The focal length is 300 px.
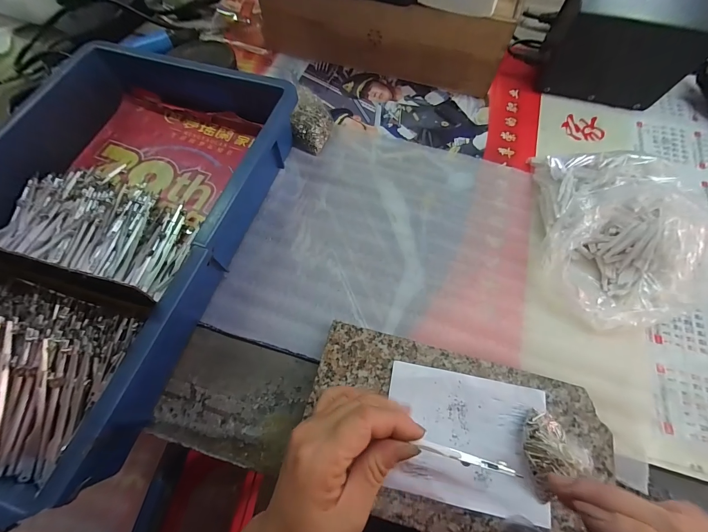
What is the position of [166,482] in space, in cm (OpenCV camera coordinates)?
(-22.2, 25.5, 36.0)

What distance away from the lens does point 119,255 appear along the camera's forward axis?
321 millimetres

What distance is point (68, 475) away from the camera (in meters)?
0.20

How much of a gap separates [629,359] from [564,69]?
37.9cm

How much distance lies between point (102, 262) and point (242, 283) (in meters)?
0.14

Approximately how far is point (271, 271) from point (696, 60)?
0.56 meters

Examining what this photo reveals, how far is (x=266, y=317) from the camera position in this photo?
314 millimetres

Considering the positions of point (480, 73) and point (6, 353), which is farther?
point (480, 73)

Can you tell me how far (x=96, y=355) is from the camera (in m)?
0.23

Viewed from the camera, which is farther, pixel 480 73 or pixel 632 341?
pixel 480 73

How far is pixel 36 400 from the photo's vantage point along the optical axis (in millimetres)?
218

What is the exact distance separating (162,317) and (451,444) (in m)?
0.25

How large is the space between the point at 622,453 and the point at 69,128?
2.243 feet

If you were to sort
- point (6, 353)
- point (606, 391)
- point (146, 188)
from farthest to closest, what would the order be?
point (146, 188), point (606, 391), point (6, 353)

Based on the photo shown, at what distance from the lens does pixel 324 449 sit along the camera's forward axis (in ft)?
0.58

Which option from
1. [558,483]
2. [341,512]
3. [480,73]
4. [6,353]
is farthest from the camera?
[480,73]

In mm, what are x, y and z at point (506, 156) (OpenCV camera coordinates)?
(199, -143, 397)

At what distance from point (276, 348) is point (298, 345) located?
0.02 metres

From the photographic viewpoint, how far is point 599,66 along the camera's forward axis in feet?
1.31

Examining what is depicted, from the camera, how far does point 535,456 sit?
226 mm

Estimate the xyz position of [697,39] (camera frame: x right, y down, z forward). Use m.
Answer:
(0.393, -0.259, 0.347)

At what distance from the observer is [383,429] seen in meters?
0.19

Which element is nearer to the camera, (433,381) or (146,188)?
(433,381)
